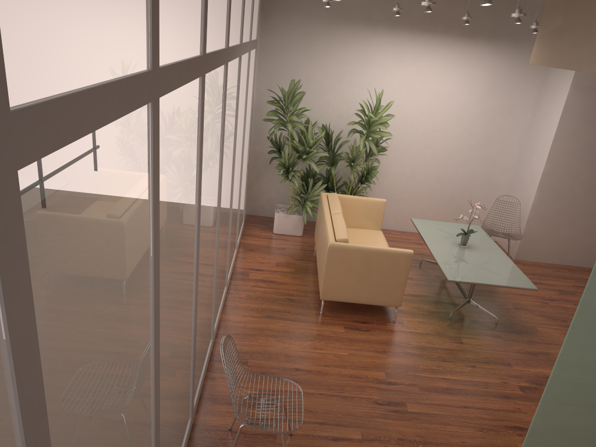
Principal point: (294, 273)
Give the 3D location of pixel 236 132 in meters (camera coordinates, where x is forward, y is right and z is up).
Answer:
(4.76, -0.54, 1.31)

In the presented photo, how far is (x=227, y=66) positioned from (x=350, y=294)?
102 inches

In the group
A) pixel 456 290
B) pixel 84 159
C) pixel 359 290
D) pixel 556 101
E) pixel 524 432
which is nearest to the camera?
pixel 84 159

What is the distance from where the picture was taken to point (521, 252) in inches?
292

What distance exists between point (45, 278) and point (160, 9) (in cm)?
113

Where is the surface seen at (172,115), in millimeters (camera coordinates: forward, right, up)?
(2071, -490, 636)

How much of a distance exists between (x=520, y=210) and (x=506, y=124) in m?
1.26

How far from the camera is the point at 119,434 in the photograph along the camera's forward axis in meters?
1.75

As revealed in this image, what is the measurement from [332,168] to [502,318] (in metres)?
2.89

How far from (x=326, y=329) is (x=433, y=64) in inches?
165

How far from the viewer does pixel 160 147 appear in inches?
75.9

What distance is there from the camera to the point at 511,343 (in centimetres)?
529

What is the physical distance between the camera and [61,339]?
1167 mm

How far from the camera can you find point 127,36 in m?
1.42

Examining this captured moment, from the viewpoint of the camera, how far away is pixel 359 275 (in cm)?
521

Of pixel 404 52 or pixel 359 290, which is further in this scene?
pixel 404 52

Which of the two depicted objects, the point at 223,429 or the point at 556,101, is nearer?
the point at 223,429

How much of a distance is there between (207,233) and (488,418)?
2.69 metres

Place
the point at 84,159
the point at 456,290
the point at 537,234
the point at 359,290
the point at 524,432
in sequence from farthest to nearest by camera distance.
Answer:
1. the point at 537,234
2. the point at 456,290
3. the point at 359,290
4. the point at 524,432
5. the point at 84,159

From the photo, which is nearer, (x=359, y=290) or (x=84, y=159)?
(x=84, y=159)

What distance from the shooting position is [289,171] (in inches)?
272

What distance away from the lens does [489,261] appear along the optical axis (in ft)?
18.9

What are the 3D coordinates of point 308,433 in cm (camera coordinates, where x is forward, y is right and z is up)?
(378, 11, -118)
